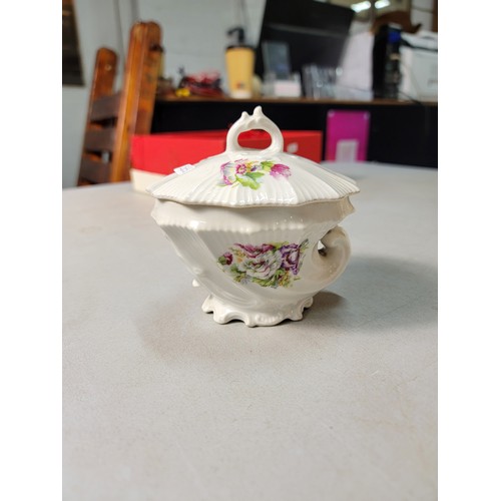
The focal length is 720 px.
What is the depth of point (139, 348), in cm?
101.2
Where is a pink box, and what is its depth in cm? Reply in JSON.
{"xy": [347, 135], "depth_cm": 253.4}
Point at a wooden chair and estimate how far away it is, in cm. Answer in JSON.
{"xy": [120, 106], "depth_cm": 192.7}
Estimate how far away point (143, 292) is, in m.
1.134
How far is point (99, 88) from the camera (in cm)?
222.3
